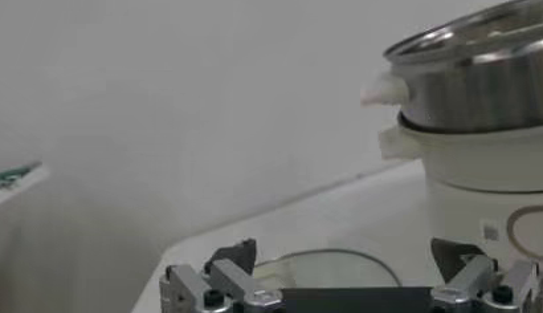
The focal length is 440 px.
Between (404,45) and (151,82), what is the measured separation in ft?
1.39

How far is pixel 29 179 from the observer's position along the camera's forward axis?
61.2 cm

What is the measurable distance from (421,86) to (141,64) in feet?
1.65

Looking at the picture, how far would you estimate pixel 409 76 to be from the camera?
1.273 feet

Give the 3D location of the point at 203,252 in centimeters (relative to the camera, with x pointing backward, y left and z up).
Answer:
(-70.5, 10.4, -15.0)

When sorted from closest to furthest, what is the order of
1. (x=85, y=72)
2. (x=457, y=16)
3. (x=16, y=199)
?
(x=457, y=16), (x=85, y=72), (x=16, y=199)

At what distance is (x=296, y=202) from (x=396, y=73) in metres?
0.39

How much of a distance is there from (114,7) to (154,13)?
0.203ft

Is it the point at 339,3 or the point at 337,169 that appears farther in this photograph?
the point at 337,169

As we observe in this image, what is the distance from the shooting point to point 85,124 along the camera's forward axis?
75.8cm

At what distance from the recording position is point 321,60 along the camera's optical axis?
2.347 ft

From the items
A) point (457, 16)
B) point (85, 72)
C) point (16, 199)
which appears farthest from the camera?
point (16, 199)

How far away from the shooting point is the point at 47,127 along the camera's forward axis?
0.76 metres

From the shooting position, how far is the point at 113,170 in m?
0.78

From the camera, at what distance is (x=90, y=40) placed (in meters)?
0.72

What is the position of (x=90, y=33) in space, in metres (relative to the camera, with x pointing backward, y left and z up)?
(-0.723, 0.285, 0.196)

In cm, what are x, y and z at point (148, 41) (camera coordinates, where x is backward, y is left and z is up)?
(-72.2, 19.4, 18.5)

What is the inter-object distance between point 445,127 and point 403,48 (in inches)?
6.28

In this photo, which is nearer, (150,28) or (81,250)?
(150,28)

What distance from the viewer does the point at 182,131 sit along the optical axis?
0.76 meters

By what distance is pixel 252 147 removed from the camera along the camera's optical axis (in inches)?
29.78

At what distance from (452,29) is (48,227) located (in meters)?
0.73

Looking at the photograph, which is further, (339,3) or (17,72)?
(17,72)
